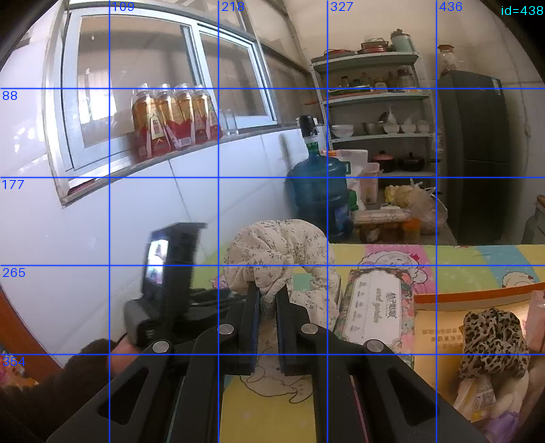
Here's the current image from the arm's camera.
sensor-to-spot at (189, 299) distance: 17.4 cm
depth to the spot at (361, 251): 36.8 cm
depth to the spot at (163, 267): 16.3 cm
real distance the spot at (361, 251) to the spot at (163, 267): 33.5 cm
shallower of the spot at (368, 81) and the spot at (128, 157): the spot at (128, 157)
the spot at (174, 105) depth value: 39.7 cm
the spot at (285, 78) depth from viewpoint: 132.2 cm
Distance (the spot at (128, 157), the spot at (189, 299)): 40.7 cm
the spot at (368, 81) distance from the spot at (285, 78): 84.1 cm
